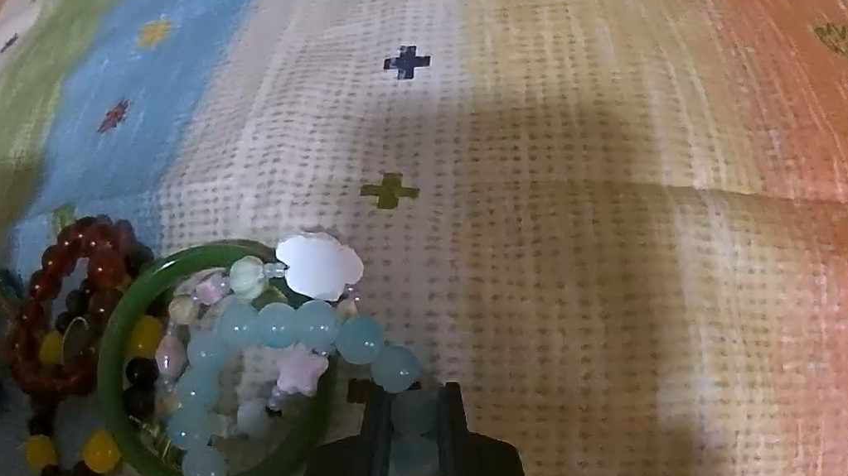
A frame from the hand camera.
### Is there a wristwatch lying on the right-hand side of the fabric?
No, there is no wristwatch on the right-hand side of the fabric.

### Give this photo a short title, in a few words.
Bracelets on a colourful cloth

### From where this photo was taken, how far away is the white shell charm at <320, 264>?
The camera is 5.0 inches from the white shell charm at <320, 264>.

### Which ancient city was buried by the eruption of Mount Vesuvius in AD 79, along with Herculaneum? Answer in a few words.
Pompeii

### Hey, how wide's the white shell charm at <320, 264>?
roughly 0.9 inches

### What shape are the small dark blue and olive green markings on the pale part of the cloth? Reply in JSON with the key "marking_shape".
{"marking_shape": "plus sign"}

